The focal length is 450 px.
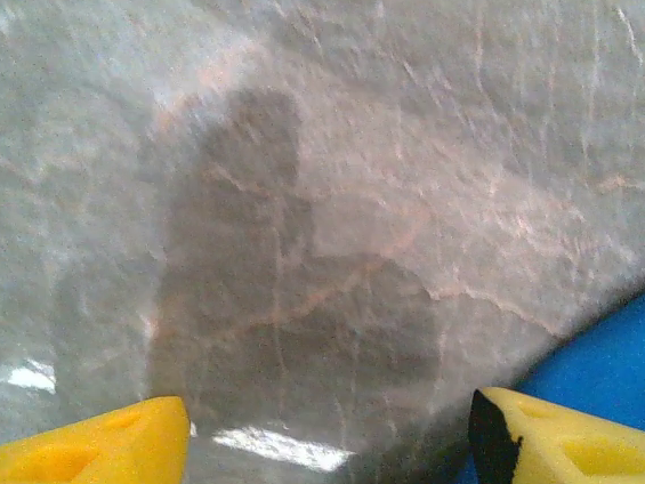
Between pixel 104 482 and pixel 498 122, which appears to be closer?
pixel 104 482

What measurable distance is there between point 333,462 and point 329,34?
0.092 metres

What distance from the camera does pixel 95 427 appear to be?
73 millimetres

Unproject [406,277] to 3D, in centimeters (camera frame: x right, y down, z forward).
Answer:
(1.8, 0.8, 9.7)

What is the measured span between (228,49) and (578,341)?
0.336 ft

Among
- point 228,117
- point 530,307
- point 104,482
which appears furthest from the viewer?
point 530,307

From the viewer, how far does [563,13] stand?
9.3 cm

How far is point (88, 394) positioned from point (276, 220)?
0.167 feet

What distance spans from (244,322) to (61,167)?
0.044 metres

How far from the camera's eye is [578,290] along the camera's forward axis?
0.108 m

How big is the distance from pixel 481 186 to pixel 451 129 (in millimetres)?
14

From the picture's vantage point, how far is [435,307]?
0.329ft

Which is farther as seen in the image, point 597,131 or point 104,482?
point 597,131

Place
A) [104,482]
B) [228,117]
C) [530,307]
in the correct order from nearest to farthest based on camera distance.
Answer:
[104,482]
[228,117]
[530,307]

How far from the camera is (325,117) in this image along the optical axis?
0.286 ft

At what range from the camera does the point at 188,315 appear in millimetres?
89

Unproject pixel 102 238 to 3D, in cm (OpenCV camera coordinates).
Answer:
(-4.1, -0.1, 8.3)

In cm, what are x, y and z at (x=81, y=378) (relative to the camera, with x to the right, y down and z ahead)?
(-4.7, 2.7, 8.7)

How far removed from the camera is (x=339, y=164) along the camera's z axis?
0.294ft

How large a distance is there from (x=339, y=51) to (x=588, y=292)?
82mm

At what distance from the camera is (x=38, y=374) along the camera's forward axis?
85mm

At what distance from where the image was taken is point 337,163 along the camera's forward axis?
8.9 cm

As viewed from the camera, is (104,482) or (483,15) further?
(483,15)
